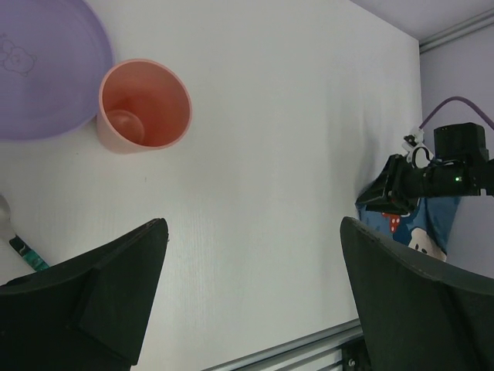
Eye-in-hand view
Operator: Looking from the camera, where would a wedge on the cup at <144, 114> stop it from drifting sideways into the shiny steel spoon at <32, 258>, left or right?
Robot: Left.
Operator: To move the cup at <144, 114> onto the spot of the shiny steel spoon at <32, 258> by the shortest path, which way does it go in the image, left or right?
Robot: Left.
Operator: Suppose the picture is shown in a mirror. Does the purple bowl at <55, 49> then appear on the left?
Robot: No.
